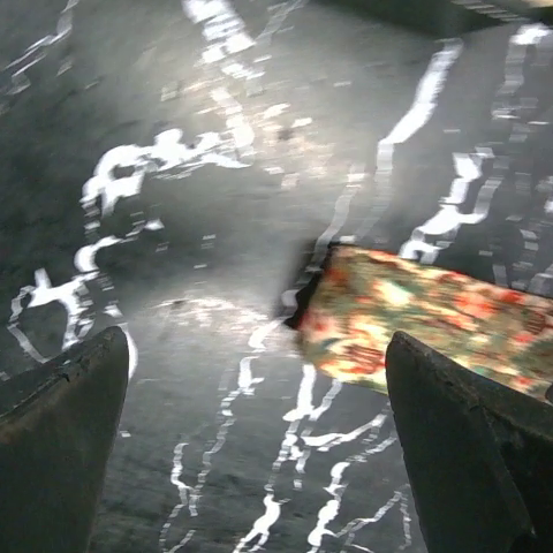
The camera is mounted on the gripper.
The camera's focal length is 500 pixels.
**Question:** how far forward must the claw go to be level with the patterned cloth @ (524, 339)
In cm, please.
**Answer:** For the fingertips to be even with the patterned cloth @ (524, 339), the arm must advance 5.5 centimeters.

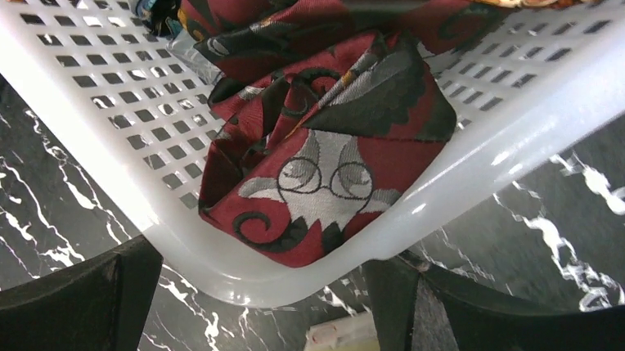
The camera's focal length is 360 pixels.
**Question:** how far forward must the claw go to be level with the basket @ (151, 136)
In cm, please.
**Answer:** For the fingertips to be even with the basket @ (151, 136), the arm must advance 2.7 centimeters.

